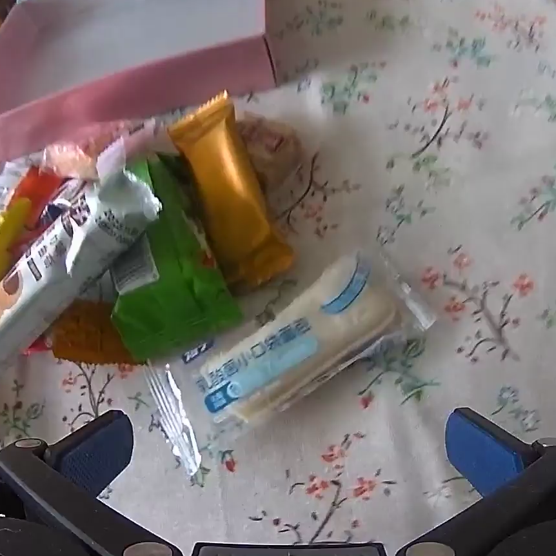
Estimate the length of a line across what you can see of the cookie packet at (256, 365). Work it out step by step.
Real size ≈ 13.4 cm
Edge pixels: (161, 424), (401, 277)
Apparent size = √((401 - 161)² + (424 - 277)²) = 281 px
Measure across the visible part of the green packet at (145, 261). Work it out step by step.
Real size ≈ 4.6 cm
Edge pixels: (112, 276), (203, 236)
Apparent size = √((203 - 112)² + (276 - 236)²) = 99 px
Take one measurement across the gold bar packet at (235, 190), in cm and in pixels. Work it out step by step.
Real size ≈ 3.2 cm
Edge pixels: (201, 205), (259, 181)
Apparent size = √((259 - 201)² + (205 - 181)²) = 63 px
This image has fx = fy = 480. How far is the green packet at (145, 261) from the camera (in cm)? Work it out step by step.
Depth = focal length · real size / apparent size = 480 · 4.6 / 99 = 22.3 cm
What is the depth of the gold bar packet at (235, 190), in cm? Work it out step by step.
Depth = focal length · real size / apparent size = 480 · 3.2 / 63 = 24.4 cm
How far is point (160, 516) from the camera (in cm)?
20.1
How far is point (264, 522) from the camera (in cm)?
19.2
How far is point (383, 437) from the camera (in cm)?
19.7
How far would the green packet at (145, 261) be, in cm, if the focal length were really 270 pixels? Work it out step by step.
Depth = focal length · real size / apparent size = 270 · 4.6 / 99 = 12.5 cm
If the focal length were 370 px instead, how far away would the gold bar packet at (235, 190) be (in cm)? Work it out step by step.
Depth = focal length · real size / apparent size = 370 · 3.2 / 63 = 18.8 cm
